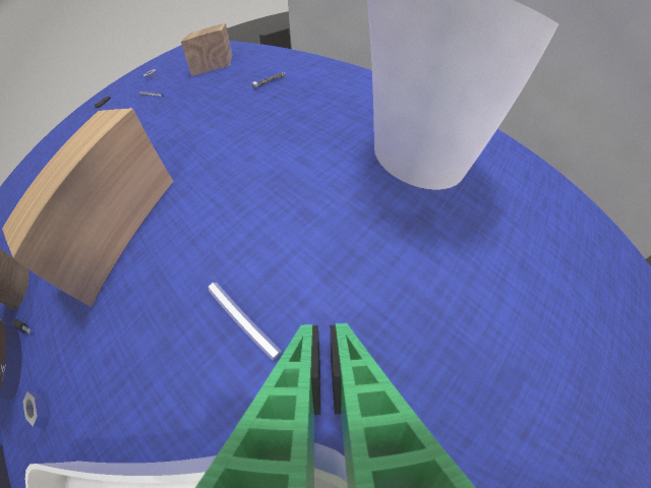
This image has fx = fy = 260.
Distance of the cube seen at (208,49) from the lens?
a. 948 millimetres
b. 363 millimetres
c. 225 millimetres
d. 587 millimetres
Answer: c
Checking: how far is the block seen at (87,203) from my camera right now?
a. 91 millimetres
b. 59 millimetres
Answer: a
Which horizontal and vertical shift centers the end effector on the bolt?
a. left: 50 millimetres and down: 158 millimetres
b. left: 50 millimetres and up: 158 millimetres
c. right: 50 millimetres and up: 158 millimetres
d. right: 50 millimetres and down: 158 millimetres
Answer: b
